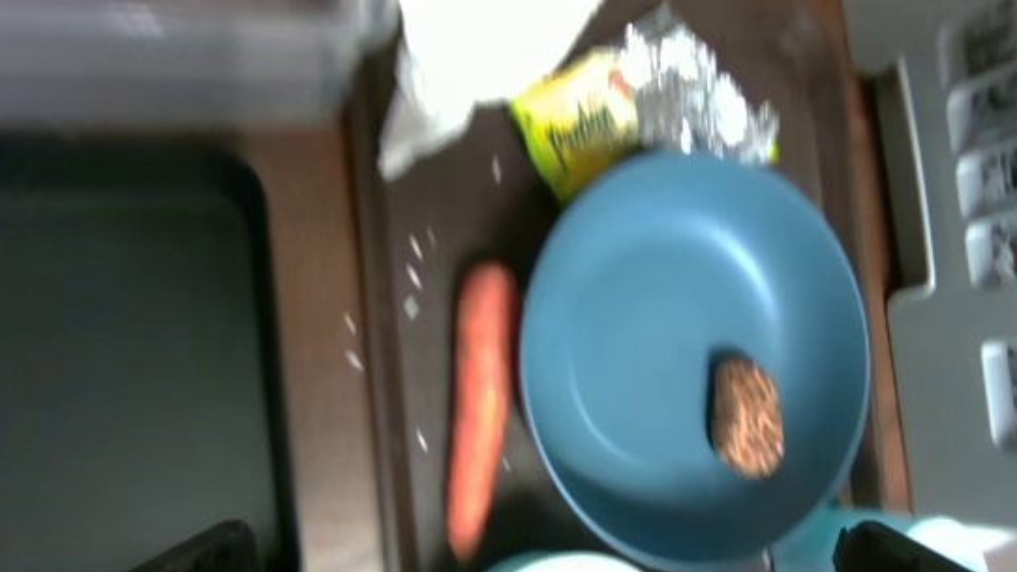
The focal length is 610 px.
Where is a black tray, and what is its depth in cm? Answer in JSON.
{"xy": [475, 216], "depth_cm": 30.4}
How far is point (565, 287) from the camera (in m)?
0.304
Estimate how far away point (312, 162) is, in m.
0.278
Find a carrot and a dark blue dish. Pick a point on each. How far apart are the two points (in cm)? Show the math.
Carrot: pixel (486, 310), depth ≈ 28.0 cm
Dark blue dish: pixel (695, 270), depth ≈ 34.6 cm
Difference across the image ≈ 11.4 cm
Depth difference = 34.6 - 28.0 = 6.6 cm
Total distance = sqrt(difference across the image^2 + depth difference^2) = sqrt(11.4^2 + 6.6^2) = 13.2 cm
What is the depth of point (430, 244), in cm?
29.5
